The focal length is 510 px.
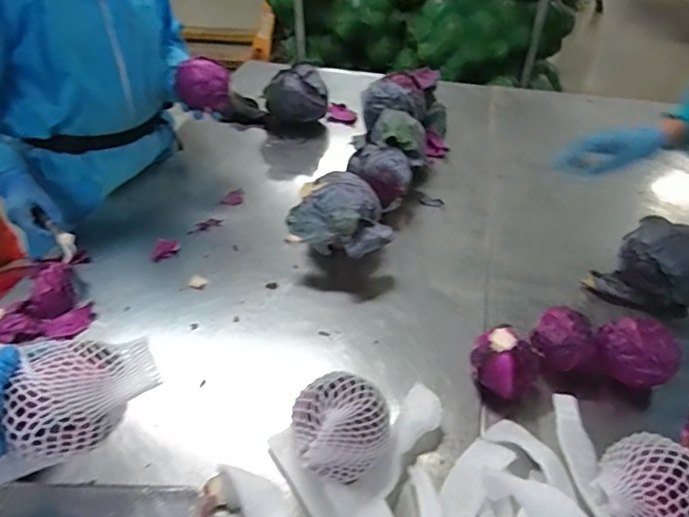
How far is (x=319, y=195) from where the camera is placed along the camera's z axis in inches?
35.62

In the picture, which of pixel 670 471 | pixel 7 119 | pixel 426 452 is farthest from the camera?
pixel 7 119

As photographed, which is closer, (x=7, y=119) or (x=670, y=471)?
(x=670, y=471)

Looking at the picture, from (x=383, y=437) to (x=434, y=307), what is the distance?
1.048 feet

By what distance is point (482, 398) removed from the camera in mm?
742

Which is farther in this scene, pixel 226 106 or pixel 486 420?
pixel 226 106

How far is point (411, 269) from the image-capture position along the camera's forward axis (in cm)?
94.8

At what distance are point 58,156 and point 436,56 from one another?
2204 mm

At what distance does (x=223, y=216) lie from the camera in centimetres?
105.7

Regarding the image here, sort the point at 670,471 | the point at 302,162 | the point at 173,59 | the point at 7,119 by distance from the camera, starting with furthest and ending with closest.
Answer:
the point at 302,162
the point at 173,59
the point at 7,119
the point at 670,471

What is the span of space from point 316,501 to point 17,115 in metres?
0.891

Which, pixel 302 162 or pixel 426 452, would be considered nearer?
pixel 426 452

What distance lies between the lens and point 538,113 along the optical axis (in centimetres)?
150.7

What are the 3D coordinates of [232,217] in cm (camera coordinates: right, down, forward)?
(-23.4, -8.6, 105.7)

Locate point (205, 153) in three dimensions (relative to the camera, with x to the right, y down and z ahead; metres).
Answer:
(-0.342, -0.260, 1.244)

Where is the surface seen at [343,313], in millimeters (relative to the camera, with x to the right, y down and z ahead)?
(-2, 94, 857)

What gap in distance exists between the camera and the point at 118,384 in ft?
1.626

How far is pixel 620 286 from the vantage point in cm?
91.5

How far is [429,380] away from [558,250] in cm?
45.2

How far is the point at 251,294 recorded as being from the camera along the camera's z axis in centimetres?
87.6

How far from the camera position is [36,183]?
0.945 m

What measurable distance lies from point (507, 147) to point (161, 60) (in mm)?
876

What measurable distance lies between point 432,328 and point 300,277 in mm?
254
